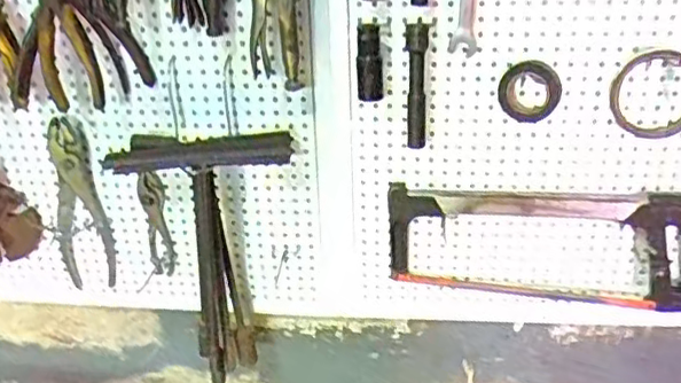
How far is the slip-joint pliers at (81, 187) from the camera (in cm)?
88.4
